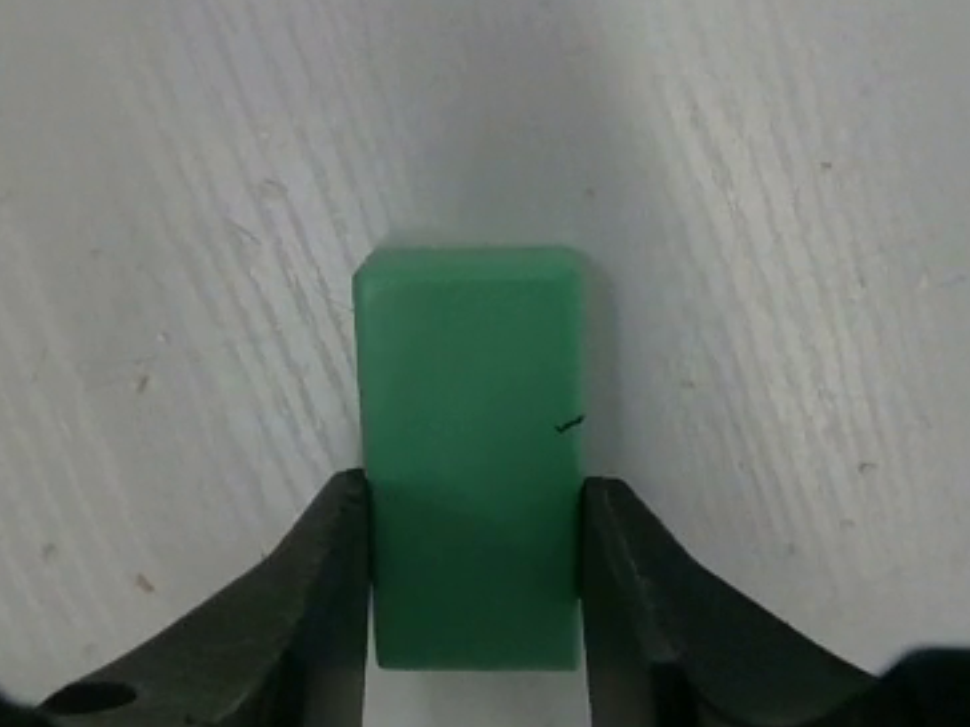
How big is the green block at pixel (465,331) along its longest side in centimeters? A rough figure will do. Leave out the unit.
6
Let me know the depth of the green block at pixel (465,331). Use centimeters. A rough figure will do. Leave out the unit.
14
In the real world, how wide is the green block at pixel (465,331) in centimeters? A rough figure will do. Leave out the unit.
3
